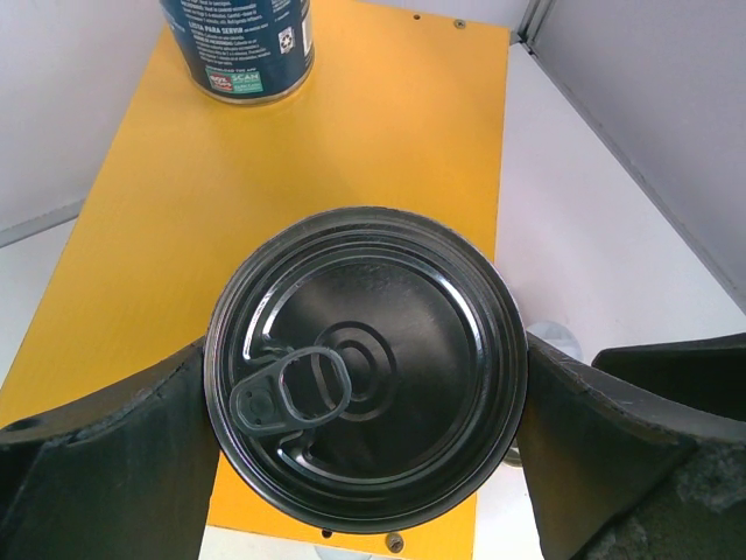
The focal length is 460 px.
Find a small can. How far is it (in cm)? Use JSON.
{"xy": [247, 49], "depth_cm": 24.8}
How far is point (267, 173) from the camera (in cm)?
27.3
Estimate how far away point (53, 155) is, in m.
0.561
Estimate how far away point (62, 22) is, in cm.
44.3
